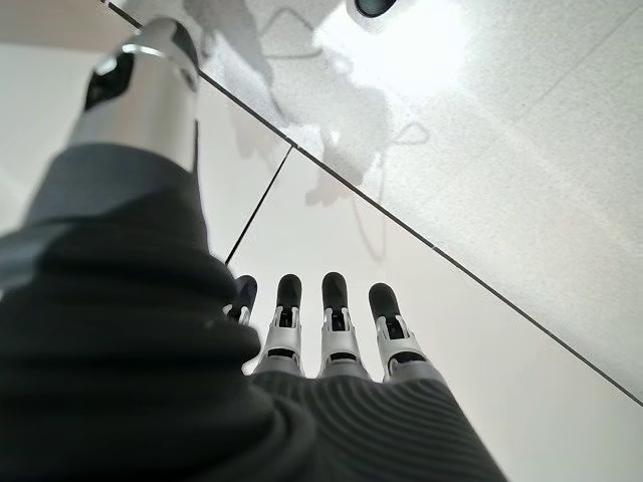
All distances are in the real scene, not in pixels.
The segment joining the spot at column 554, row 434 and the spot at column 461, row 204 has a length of 36.7 centimeters.
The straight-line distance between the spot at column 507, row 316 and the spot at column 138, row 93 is 59.8 centimeters.
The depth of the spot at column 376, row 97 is 54.8 centimeters.
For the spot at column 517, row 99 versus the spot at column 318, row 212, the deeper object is the spot at column 517, row 99.
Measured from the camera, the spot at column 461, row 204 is 60.0 centimeters away.
